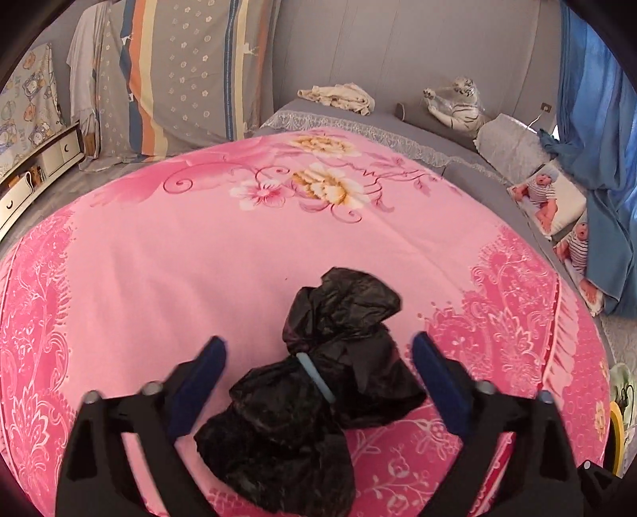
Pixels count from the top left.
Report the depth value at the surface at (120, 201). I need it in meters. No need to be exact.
about 0.20 meters

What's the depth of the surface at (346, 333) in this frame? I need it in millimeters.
about 109 millimeters

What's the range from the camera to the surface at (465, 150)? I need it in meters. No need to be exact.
about 1.41 meters

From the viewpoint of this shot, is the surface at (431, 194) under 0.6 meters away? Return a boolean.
true

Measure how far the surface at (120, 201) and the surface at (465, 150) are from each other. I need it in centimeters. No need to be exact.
about 195 centimeters

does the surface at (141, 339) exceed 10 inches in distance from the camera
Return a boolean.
false

